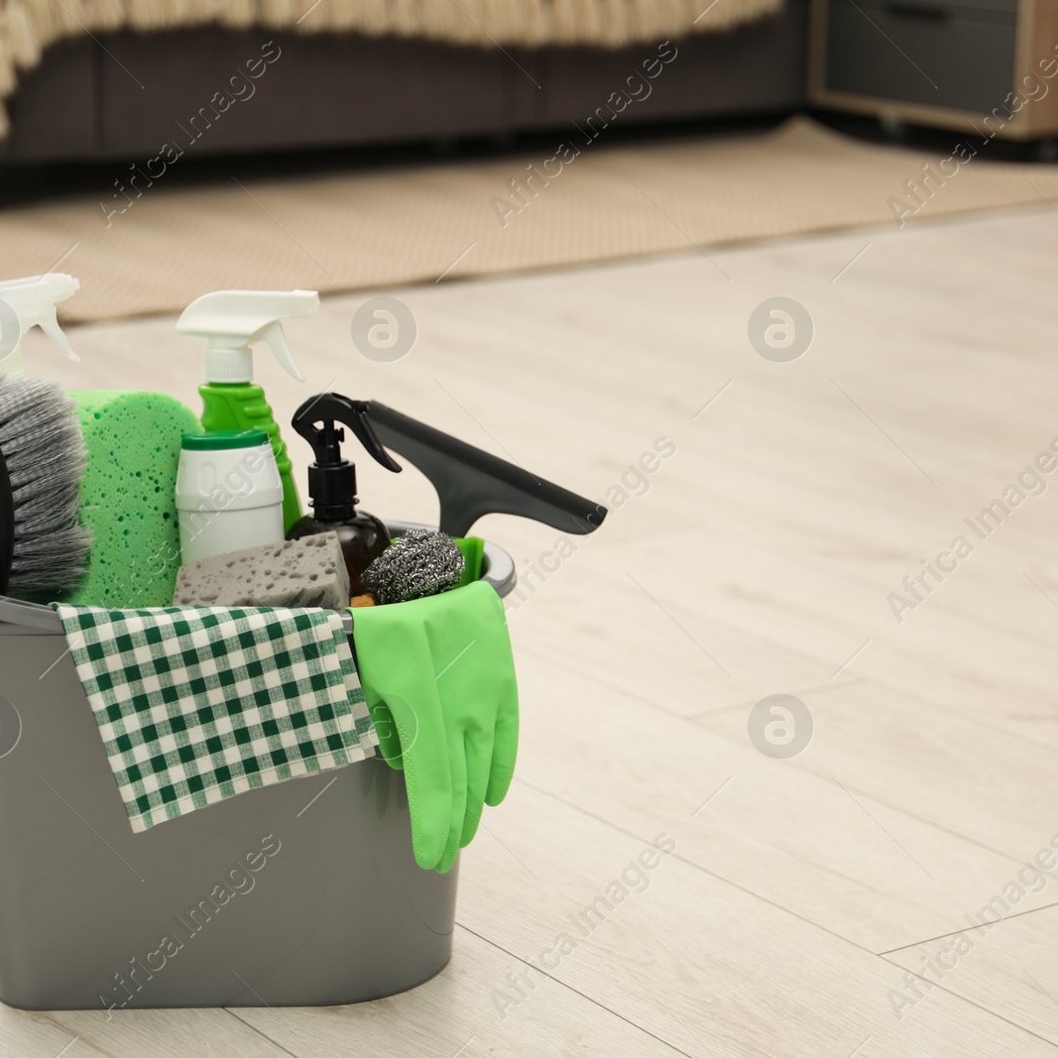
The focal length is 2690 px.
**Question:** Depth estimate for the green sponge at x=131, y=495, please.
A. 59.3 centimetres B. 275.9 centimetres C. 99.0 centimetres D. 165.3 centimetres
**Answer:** D

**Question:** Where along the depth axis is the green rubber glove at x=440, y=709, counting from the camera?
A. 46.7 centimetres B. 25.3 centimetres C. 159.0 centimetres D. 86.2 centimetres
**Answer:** C

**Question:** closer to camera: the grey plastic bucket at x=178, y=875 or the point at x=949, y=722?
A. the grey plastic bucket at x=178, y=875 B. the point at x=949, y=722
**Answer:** A

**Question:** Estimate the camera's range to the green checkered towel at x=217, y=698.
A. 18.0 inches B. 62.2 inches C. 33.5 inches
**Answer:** B

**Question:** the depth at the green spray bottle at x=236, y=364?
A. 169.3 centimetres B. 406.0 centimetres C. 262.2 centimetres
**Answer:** A

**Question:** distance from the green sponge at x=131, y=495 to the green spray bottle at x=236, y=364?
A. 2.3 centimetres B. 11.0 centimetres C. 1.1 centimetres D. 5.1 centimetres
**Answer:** B

